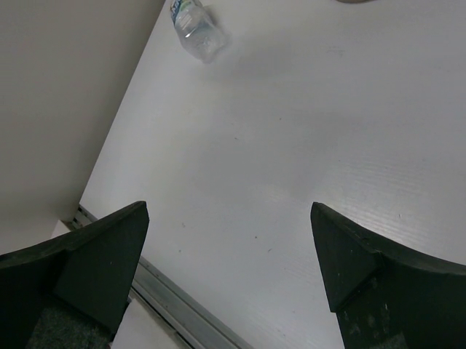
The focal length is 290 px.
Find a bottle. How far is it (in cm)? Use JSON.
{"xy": [201, 38], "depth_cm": 54.4}
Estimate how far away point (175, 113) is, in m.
0.56
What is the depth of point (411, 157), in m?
0.29
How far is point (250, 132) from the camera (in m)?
0.43
